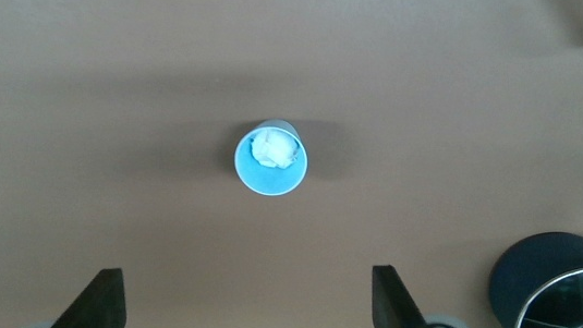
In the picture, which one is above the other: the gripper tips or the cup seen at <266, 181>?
the cup seen at <266, 181>
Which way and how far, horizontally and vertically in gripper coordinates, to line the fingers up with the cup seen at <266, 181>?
0.1 cm right, 5.1 cm down
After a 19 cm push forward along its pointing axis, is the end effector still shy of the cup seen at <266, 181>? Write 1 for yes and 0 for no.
1
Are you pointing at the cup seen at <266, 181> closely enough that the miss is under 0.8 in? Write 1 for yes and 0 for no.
0
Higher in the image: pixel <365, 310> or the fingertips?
the fingertips
